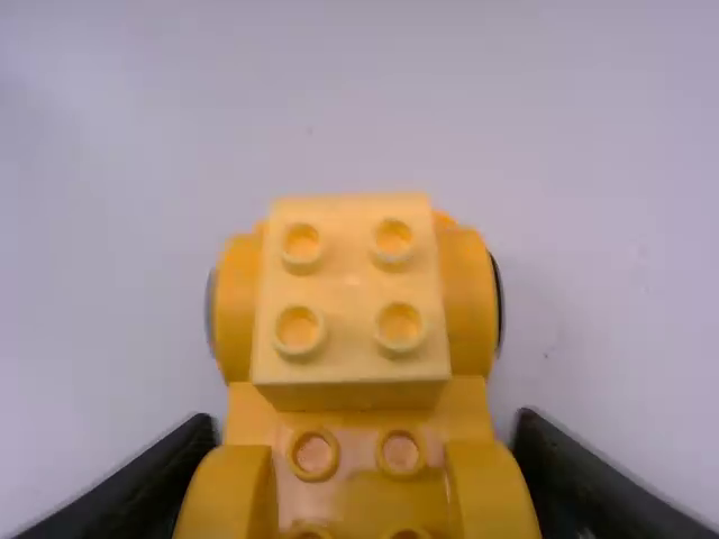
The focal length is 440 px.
Operator: Is it the case that the spot at 189,348 lies farther from the camera than the spot at 478,172?
(a) No
(b) Yes
Robot: a
Operator: Which is at less depth: the spot at 82,245 or the spot at 23,498?
(a) the spot at 23,498
(b) the spot at 82,245
Robot: a
Operator: the depth at the spot at 490,328?
(a) 1.9cm
(b) 8.5cm
(c) 3.2cm
(d) 5.2cm
Robot: b
Operator: How far does the spot at 440,156 lie from the point of view of this shot?
(a) 14.6cm
(b) 5.1cm
(c) 3.0cm
(d) 8.6cm
Robot: a
Operator: Estimate the real-world distance between the spot at 440,156 and the spot at 490,328.
(a) 13.8cm
(b) 7.9cm
(c) 24.1cm
(d) 4.5cm
Robot: b
Operator: does the spot at 419,509 sit further than 10cm away from the lens
(a) Yes
(b) No
Robot: b
Operator: How far would I have to move to get from the spot at 419,509 to the spot at 478,172 in a straight line?
(a) 10.3cm
(b) 7.3cm
Robot: a
